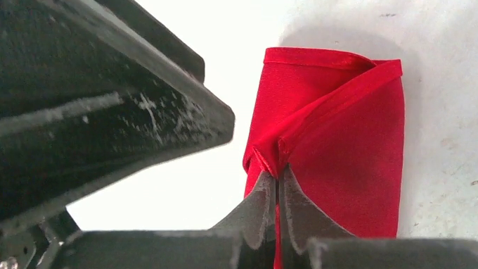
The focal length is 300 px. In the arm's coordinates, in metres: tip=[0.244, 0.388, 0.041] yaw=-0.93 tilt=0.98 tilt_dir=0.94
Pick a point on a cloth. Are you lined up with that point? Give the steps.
Cloth: pixel (327, 129)
Spot straight below the gripper: (297, 170)
Error right in the image ~ 0.023 m
Error up in the image ~ 0.022 m
Image right, in the arm's axes = (cos(yaw), sin(yaw)) = (cos(-0.93), sin(-0.93)) = (0.598, -0.802)
Image up, in the arm's axes = (-sin(yaw), cos(yaw)) = (0.802, 0.598)
Move = error right * image right + error up * image up = 0.023 * (0.598, -0.802) + 0.022 * (0.802, 0.598) = (0.031, -0.005) m
Goal = tip + move = (0.244, 0.388) + (0.031, -0.005) = (0.275, 0.383) m
Distance to move = sqrt(0.031**2 + (-0.005)**2) = 0.031 m
Lined up (within 0.02 m)? 0.031 >= 0.02, so no
